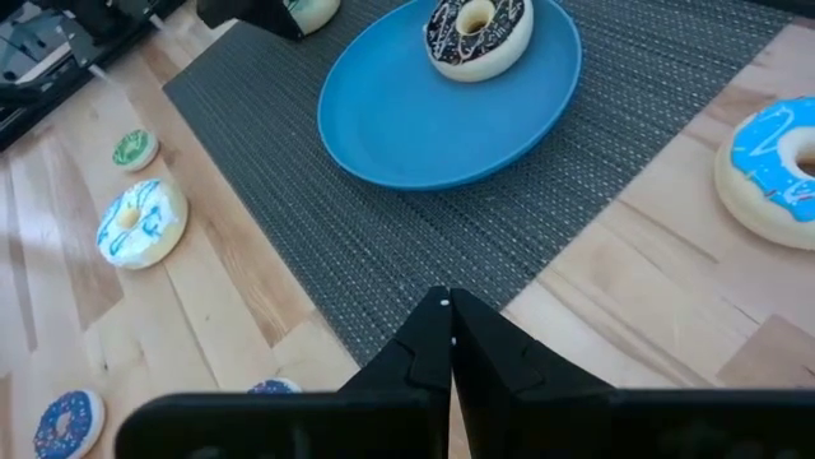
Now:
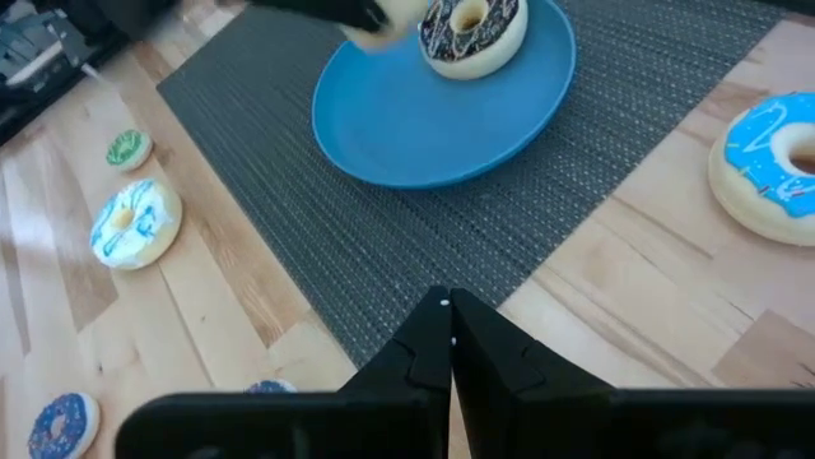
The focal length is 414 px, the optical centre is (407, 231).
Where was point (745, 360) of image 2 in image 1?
[751, 364]
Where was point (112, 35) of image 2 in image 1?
[120, 36]
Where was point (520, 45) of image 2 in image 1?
[526, 47]
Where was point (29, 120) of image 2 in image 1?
[38, 120]
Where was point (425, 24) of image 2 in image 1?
[431, 27]
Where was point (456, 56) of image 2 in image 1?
[462, 58]
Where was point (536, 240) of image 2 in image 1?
[541, 242]
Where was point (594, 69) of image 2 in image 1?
[599, 72]
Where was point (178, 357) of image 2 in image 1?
[183, 356]
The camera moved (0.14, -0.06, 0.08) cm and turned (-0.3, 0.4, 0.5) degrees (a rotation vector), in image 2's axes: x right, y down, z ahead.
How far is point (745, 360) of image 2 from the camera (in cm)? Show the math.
Same point in image 1: (751, 364)
Lens distortion: small
Without the rotation = (751, 364) rotated by (0.3, -0.4, -0.5) degrees = (747, 358)
Disparity in x = 747 - 745 = 2 px, too small to triangulate
Depth by eye: about 20.2 cm
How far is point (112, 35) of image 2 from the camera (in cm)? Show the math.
Same point in image 1: (120, 36)
Lens distortion: small
Without the rotation = (120, 36) rotated by (0.3, -0.4, -0.5) degrees = (113, 35)
Disparity in x = 113 - 112 = 1 px, too small to triangulate
Depth by eye: about 58.3 cm
